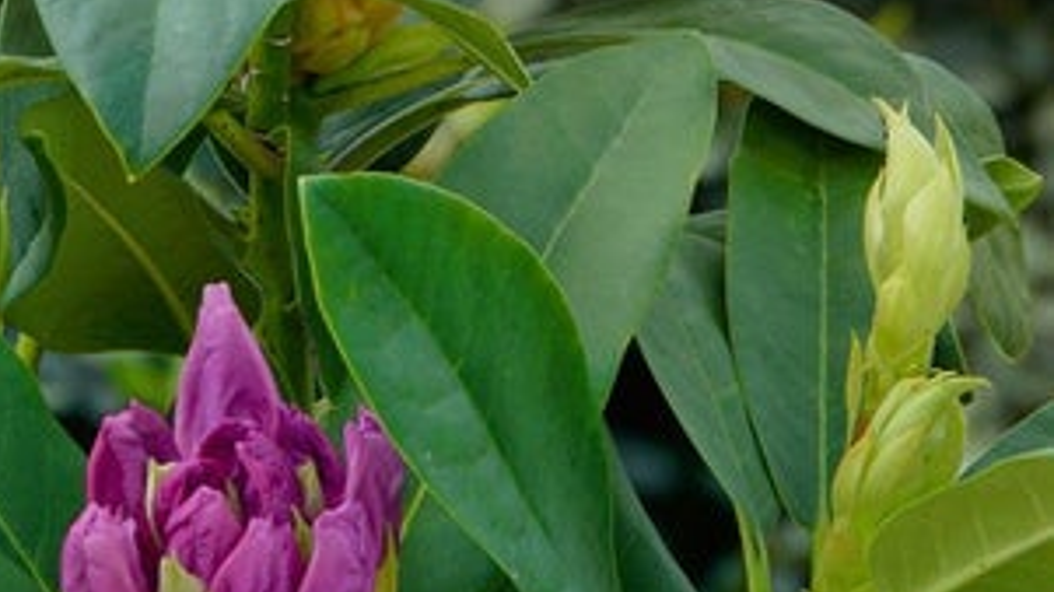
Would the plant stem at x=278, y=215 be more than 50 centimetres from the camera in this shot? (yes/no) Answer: yes
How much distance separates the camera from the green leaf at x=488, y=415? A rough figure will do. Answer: 78 centimetres
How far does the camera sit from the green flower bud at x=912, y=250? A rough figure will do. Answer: 80 centimetres
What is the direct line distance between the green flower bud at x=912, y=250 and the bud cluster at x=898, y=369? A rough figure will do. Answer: 2 centimetres
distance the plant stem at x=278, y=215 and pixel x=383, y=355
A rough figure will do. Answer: 10 centimetres
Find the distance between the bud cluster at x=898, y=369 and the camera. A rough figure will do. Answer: 82 centimetres
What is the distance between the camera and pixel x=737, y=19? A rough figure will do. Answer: 87 centimetres
